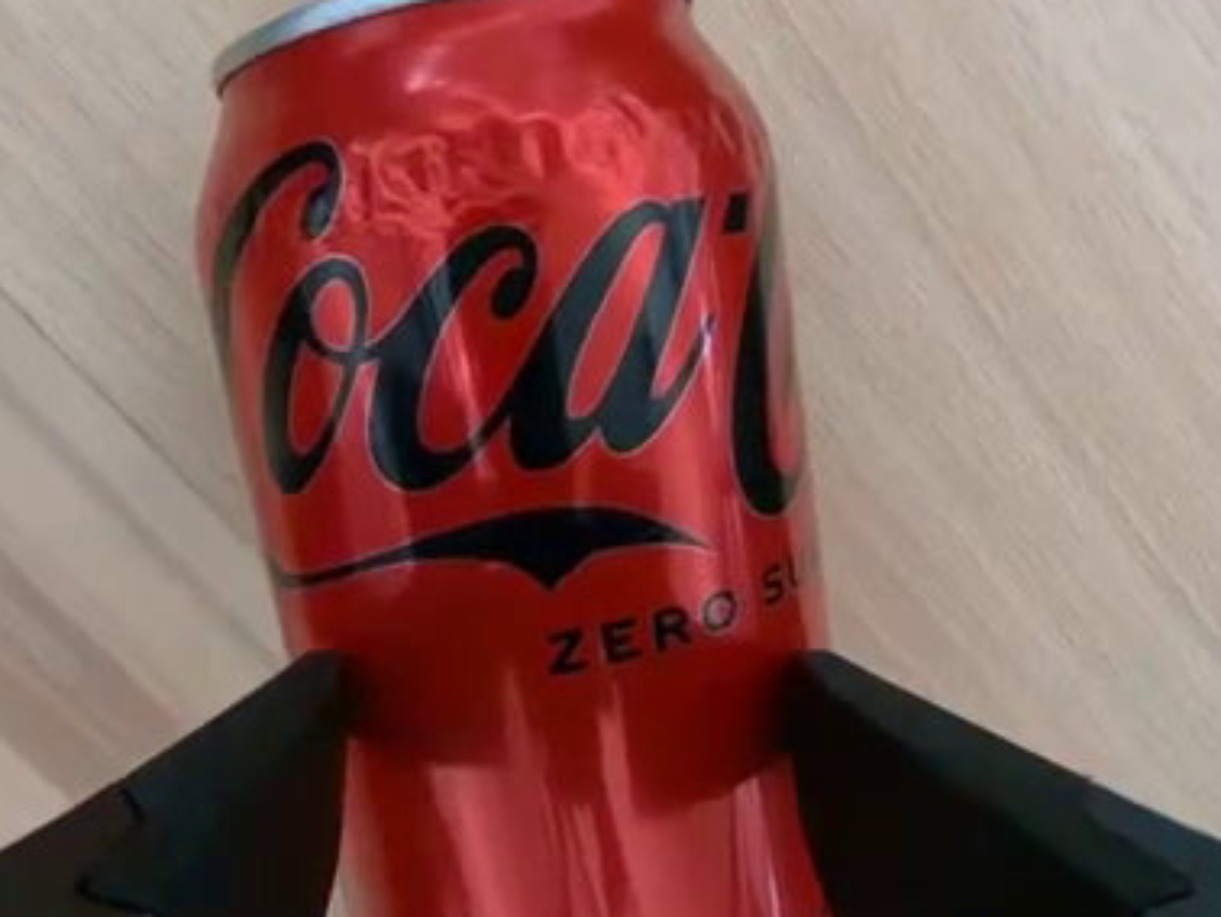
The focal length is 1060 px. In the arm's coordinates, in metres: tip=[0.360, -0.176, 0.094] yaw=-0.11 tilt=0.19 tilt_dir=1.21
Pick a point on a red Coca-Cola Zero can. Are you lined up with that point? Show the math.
Red Coca-Cola Zero can: at (521, 540)
Spot straight below the gripper: (581, 690)
Gap right in the image ≈ -0.007 m
Gap up in the image ≈ 0.017 m
Image right, in the arm's axes = (cos(yaw), sin(yaw)) = (cos(-0.11), sin(-0.11)) = (0.994, -0.110)
Image up, in the arm's axes = (-sin(yaw), cos(yaw)) = (0.110, 0.994)
Move = gap right · image right + gap up · image up = -0.007 · (0.994, -0.110) + 0.017 · (0.110, 0.994) = (-0.005, 0.018) m
Target = tip + move = (0.360, -0.176) + (-0.005, 0.018) = (0.355, -0.158) m
Length of the move = √((-0.005)² + 0.018²) = 0.019 m
Lined up (within 0.02 m)? 0.019 < 0.02, so yes
